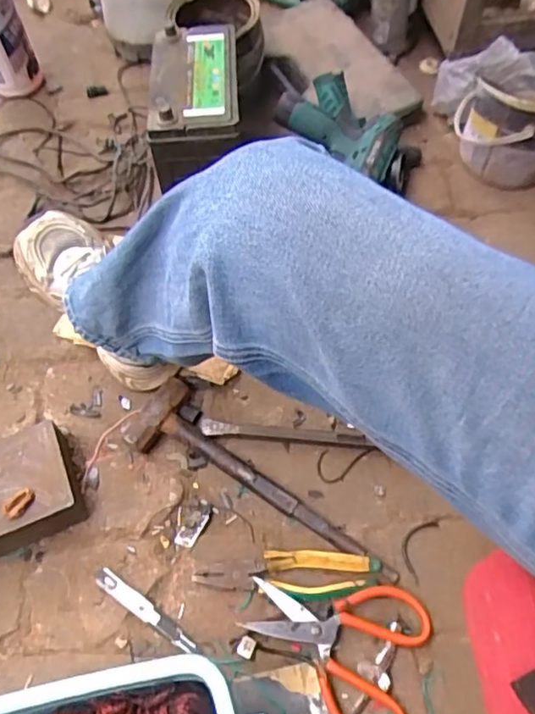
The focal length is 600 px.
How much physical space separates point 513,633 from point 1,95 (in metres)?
1.021

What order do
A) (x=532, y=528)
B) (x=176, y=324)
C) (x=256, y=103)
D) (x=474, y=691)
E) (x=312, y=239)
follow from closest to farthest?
(x=312, y=239), (x=532, y=528), (x=176, y=324), (x=474, y=691), (x=256, y=103)

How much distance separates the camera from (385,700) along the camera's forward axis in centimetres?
62.2

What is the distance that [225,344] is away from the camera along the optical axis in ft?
1.269

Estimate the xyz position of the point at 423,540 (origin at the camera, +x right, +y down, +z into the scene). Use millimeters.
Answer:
(178, 209, 700)

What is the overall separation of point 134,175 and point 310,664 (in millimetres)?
691

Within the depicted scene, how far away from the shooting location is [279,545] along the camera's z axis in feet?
2.313

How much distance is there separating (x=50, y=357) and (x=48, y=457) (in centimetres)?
16.4

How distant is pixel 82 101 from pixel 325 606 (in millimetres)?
834

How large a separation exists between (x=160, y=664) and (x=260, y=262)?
0.357 meters

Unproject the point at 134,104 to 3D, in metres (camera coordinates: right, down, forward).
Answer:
(-0.218, -0.413, 0.951)

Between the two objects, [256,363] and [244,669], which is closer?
[256,363]

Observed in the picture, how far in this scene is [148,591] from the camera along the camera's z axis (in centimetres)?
67.1

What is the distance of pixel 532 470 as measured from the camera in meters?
0.380

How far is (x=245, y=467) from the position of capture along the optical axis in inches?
28.10

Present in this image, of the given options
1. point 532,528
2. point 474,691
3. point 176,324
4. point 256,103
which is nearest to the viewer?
point 532,528

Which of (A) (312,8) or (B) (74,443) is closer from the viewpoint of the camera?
(B) (74,443)

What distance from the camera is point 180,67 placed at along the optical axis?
75.0 centimetres

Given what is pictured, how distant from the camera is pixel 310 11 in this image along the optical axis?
1007 millimetres

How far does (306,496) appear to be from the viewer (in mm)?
726

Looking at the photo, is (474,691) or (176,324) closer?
(176,324)

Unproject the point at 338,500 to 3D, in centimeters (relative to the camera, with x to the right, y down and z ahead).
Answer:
(8.4, 17.1, 72.6)

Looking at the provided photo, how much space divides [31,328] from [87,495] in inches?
9.88
